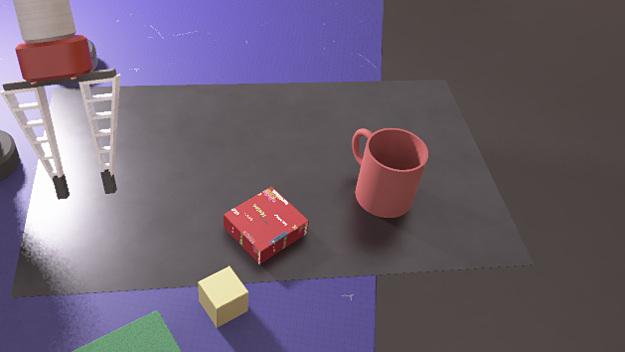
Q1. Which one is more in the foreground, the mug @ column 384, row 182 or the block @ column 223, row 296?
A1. The closer one is the block.

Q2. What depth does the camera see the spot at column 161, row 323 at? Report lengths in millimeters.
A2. Its depth is about 669 mm.

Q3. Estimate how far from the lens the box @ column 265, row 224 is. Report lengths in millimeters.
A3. Looks like 790 mm.

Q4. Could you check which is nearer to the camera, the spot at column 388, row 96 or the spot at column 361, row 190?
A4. The closer one is the spot at column 361, row 190.

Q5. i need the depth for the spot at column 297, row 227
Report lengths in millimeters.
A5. The spot at column 297, row 227 sits about 793 mm away.

